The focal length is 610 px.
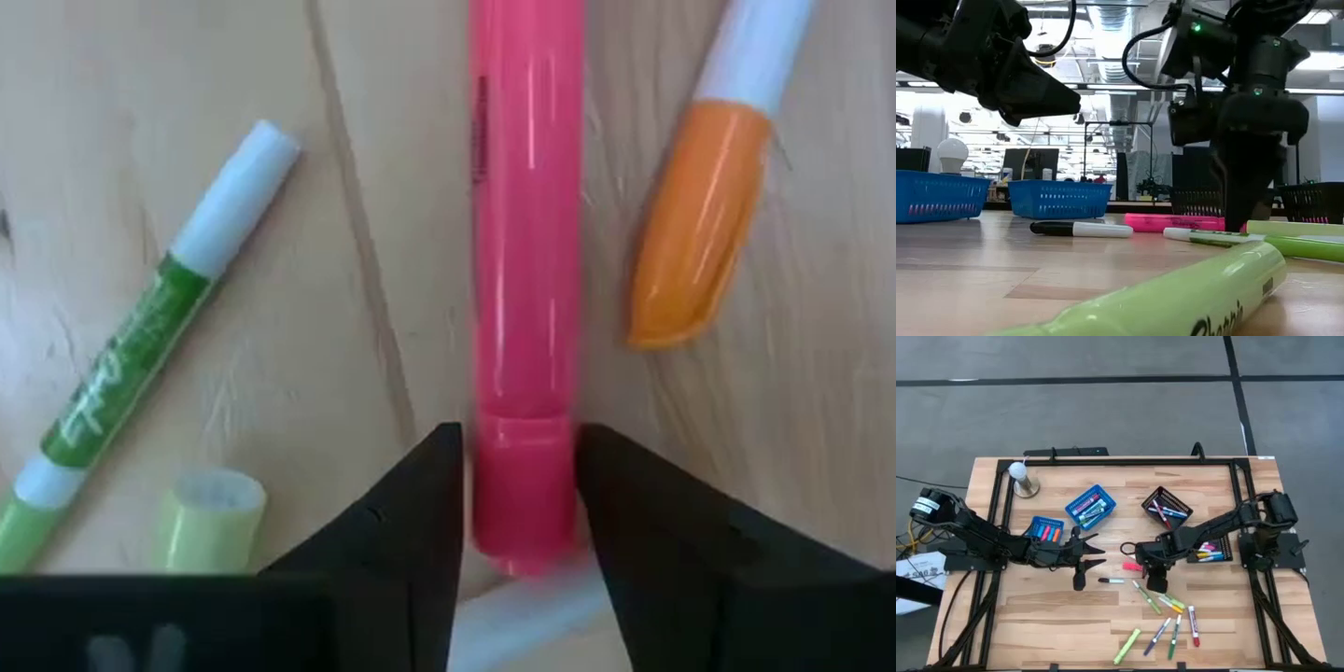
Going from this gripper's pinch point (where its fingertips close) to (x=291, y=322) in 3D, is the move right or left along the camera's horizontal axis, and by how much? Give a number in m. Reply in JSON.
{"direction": "left", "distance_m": 0.041}

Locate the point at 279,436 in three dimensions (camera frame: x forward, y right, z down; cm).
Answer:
(11.0, -3.0, 1.8)

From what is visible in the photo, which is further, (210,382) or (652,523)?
(210,382)

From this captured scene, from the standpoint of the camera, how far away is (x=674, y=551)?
69mm

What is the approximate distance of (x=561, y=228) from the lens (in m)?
0.091

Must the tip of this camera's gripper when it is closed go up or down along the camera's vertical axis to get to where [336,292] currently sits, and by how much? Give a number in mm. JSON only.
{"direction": "up", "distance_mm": 27}

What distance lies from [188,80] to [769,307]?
0.103m

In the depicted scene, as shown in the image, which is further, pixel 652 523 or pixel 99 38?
pixel 99 38

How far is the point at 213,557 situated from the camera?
10.8 centimetres

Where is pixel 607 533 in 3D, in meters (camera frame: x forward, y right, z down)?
(0.089, 0.024, 0.029)

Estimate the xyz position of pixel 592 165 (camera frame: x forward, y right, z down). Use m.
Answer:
(0.094, 0.023, -0.027)

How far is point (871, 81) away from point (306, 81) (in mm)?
86

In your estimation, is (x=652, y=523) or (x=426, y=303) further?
(x=426, y=303)

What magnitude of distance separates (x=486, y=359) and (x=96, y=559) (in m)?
0.090

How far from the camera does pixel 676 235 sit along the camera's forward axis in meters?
0.085

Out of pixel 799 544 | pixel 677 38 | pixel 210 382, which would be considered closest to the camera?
pixel 799 544

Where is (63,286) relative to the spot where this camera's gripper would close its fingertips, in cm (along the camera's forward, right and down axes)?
(0.6, -8.5, -2.8)

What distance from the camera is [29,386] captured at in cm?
11.9

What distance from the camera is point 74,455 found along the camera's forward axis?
0.109 m

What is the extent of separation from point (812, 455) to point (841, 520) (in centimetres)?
1.1

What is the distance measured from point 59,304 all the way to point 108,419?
25 millimetres

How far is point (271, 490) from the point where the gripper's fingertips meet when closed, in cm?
4.7

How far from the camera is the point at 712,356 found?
0.094 m

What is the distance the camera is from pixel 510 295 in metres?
0.091

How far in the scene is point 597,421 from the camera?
99mm

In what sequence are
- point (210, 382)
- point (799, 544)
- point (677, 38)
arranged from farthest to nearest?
point (210, 382) → point (677, 38) → point (799, 544)
